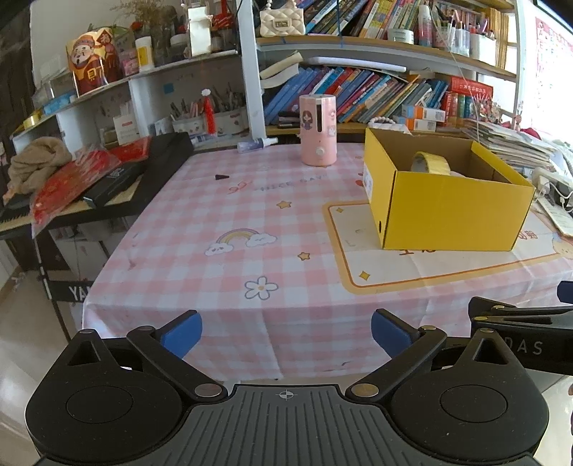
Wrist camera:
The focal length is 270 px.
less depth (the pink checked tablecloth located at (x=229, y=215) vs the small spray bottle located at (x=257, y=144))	pink checked tablecloth
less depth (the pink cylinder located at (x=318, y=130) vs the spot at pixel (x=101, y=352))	spot at pixel (x=101, y=352)
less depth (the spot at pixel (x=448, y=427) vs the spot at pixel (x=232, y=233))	spot at pixel (x=448, y=427)
